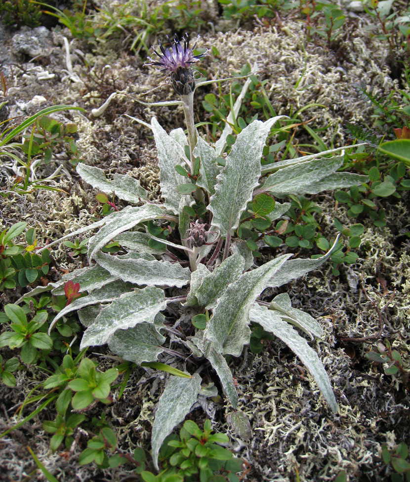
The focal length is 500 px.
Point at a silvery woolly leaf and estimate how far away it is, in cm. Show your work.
Position in the image: (239, 177)
Edge pixels: (221, 235), (260, 120)
Size in pixels = sqrt((260 - 221)^2 + (235 - 120)^2) = 121 px
Real size: about 4.5 cm
Distance from the camera = focal length * real size / size in pixels = 500 * 4.5 / 121 = 18.6 cm
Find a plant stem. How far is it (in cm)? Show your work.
Position in the image: (189, 125)
Edge pixels: (187, 95), (192, 175)
Size in pixels = sqrt((192 - 187)^2 + (175 - 95)^2) = 80 px
Real size: about 3.0 cm
Distance from the camera = focal length * real size / size in pixels = 500 * 3.0 / 80 = 18.8 cm
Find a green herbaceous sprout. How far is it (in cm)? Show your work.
Position in the image: (199, 256)
Edge pixels: (154, 463), (187, 40)
Size in pixels = sqrt((187 - 154)^2 + (463 - 40)^2) = 424 px
Real size: about 15.4 cm
Distance from the camera = focal length * real size / size in pixels = 500 * 15.4 / 424 = 18.2 cm
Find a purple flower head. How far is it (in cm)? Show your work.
Position in the image: (178, 63)
Edge pixels: (167, 35), (186, 95)
Size in pixels = sqrt((186 - 167)^2 + (95 - 35)^2) = 63 px
Real size: about 2.2 cm
Distance from the camera = focal length * real size / size in pixels = 500 * 2.2 / 63 = 17.5 cm
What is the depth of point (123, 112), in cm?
24.0
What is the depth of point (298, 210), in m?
0.206
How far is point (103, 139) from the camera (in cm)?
23.1
